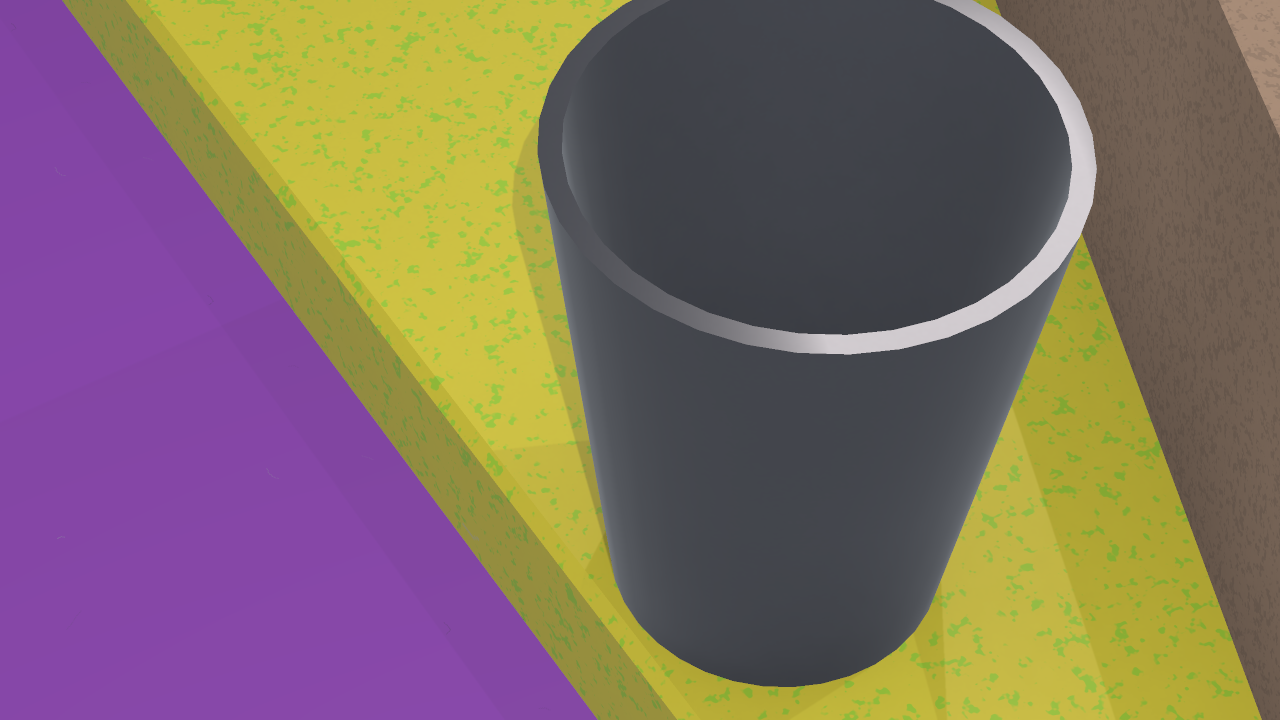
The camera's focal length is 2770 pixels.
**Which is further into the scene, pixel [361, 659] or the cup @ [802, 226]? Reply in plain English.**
Pixel [361, 659] sits farther back.

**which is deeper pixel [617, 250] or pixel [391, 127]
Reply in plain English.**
Pixel [391, 127], it's more distant.

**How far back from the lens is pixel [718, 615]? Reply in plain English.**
Around 37.5 cm.

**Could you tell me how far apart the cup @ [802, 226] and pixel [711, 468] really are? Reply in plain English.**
The distance is about 5.7 cm.

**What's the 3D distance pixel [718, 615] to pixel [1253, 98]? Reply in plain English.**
I get 9.9 cm.

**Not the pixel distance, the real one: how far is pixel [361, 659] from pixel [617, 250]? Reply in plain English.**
roughly 78.0 cm

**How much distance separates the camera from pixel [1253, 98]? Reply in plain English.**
Pixel [1253, 98] sits about 36.4 cm away.

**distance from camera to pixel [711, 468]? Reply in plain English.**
Its depth is about 34.5 cm.

